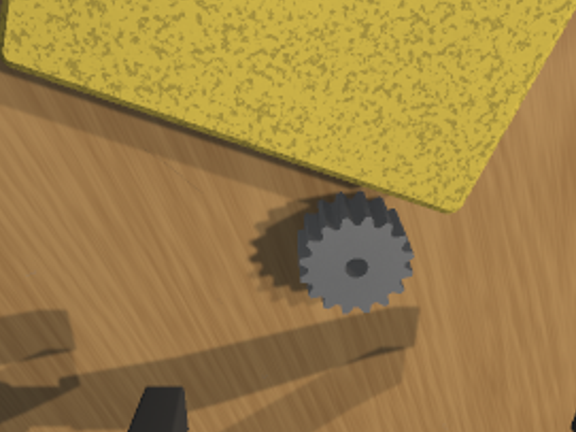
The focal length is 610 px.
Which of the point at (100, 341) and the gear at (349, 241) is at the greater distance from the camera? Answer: The point at (100, 341)
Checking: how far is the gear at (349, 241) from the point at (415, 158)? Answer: 31 millimetres
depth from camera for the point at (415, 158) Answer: 137 millimetres
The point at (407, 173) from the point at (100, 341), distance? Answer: 111 millimetres
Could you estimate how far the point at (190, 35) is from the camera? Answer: 123 millimetres
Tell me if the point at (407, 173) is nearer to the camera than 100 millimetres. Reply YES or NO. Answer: NO
